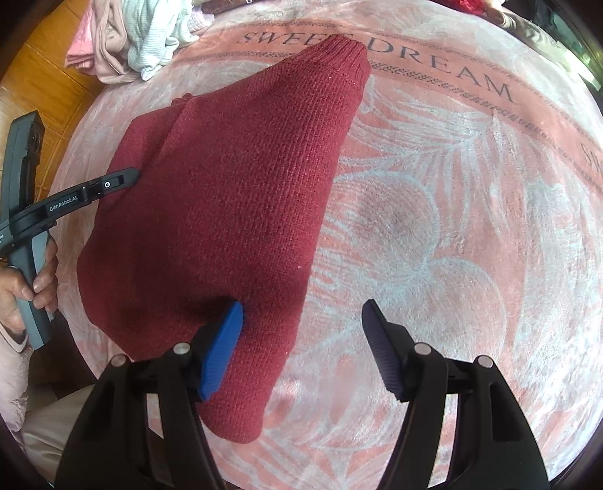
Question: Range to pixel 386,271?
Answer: approx. 16.1 cm

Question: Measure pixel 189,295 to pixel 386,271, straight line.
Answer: approx. 13.5 cm

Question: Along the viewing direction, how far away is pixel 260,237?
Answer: approx. 12.2 cm

